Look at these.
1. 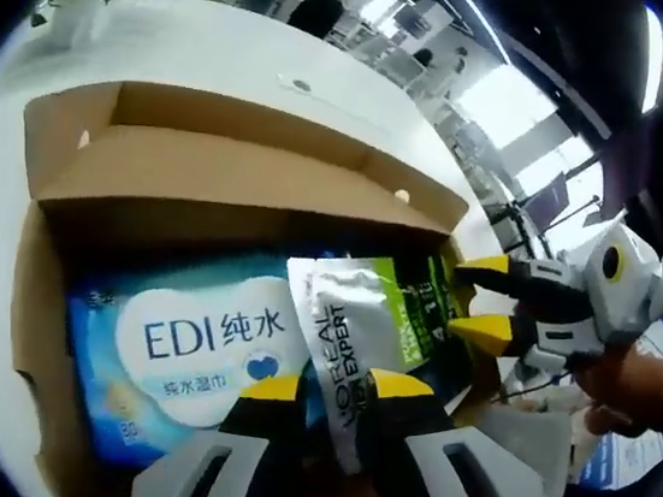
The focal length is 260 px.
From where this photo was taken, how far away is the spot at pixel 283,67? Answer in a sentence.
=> The z-distance from the camera to the spot at pixel 283,67 is 40.7 cm.
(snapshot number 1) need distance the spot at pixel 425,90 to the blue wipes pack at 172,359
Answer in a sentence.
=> The distance from the spot at pixel 425,90 to the blue wipes pack at 172,359 is 371.2 cm.
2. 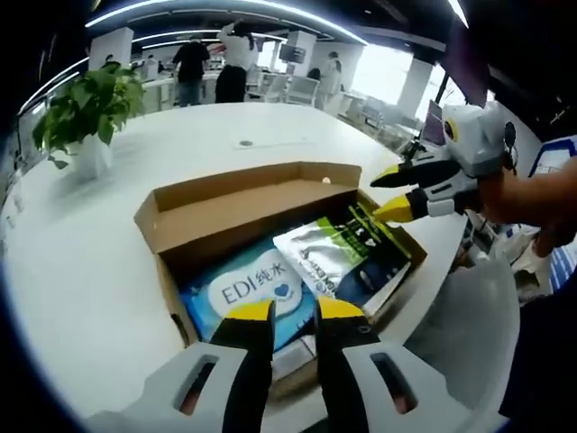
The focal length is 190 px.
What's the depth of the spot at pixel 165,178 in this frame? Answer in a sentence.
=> In camera coordinates, the spot at pixel 165,178 has a depth of 34.6 cm.
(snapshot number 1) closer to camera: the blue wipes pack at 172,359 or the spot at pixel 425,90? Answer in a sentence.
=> Measured from the camera, the closer of the blue wipes pack at 172,359 and the spot at pixel 425,90 is the blue wipes pack at 172,359.
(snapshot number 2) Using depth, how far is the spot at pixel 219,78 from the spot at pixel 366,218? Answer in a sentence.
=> distance from the spot at pixel 219,78 to the spot at pixel 366,218 is roughly 237.0 cm
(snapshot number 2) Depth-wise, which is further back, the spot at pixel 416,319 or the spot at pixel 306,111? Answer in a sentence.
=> Ranking the spot at pixel 416,319 and the spot at pixel 306,111 by depth, the farther comes out as the spot at pixel 306,111.
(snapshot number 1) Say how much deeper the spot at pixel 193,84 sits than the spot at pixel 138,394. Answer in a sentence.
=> The additional distance from the camera to the spot at pixel 193,84, beyond the spot at pixel 138,394, is 16.4 cm.
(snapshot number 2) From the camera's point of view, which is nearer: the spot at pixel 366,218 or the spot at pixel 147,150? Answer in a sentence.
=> Checking the spot at pixel 366,218 against the spot at pixel 147,150, the one with less depth is the spot at pixel 366,218.
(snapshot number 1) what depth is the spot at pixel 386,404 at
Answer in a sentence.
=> The camera is separated from the spot at pixel 386,404 by 7.4 cm.
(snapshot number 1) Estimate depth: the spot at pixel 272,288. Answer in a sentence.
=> The distance from the camera to the spot at pixel 272,288 is 13.9 cm.
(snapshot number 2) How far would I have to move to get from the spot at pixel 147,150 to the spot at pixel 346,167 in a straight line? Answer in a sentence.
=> The spot at pixel 346,167 lies at a distance from the spot at pixel 147,150 of about 55.0 cm.
